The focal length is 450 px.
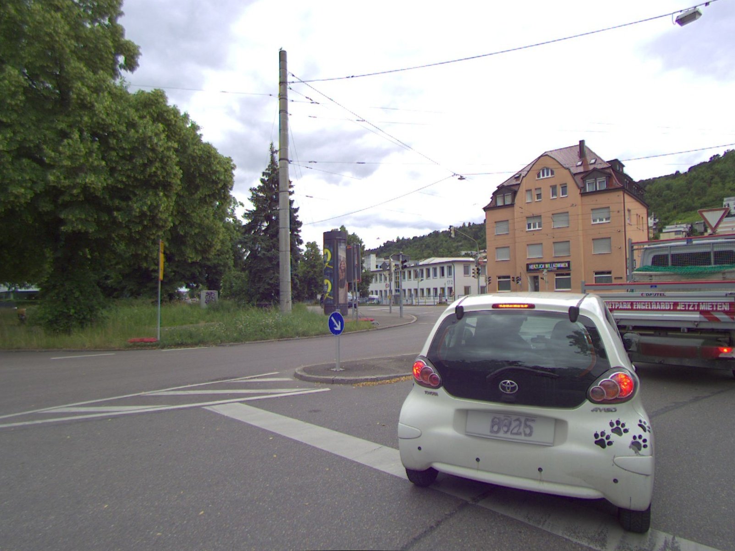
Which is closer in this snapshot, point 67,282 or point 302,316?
point 67,282

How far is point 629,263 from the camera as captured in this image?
9.69 metres

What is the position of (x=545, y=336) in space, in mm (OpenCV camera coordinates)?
(1215, 404, 3117)

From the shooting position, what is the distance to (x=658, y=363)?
8.43 meters

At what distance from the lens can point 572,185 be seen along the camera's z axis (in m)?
51.2

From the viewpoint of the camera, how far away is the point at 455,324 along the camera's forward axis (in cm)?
376

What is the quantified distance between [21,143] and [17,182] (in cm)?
149

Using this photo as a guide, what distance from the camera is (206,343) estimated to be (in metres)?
14.6

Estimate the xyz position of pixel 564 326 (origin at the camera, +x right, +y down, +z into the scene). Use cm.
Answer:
(134, 34, 311)

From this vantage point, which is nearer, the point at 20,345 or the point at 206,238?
the point at 20,345

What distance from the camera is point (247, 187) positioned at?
32.2 metres

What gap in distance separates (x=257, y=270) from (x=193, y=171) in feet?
43.6

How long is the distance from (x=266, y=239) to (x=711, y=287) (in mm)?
26360

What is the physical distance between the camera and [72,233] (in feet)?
55.6

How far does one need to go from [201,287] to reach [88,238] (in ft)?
56.7

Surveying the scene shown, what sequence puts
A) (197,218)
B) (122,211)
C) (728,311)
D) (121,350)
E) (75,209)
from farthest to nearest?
(197,218) → (122,211) → (75,209) → (121,350) → (728,311)

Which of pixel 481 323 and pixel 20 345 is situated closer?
pixel 481 323

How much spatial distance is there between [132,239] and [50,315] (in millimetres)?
3845

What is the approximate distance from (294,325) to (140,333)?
5.58 m

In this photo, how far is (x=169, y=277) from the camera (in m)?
34.6

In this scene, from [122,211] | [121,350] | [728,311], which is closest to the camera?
[728,311]

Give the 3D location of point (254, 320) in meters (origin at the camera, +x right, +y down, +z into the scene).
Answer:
(-4.35, 1.65, 17.19)

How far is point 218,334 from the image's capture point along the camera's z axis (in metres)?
15.5
